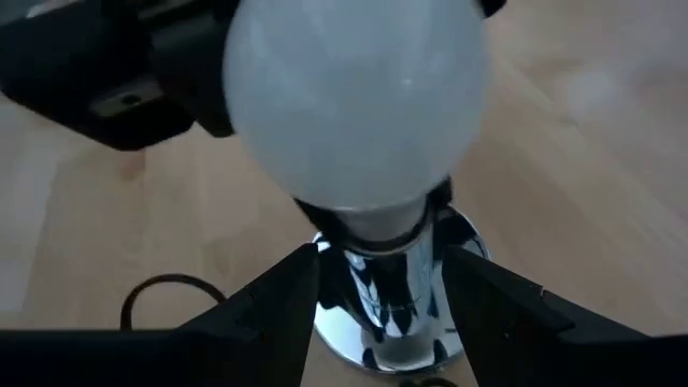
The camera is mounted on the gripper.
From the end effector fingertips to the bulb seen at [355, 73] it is 6 cm.
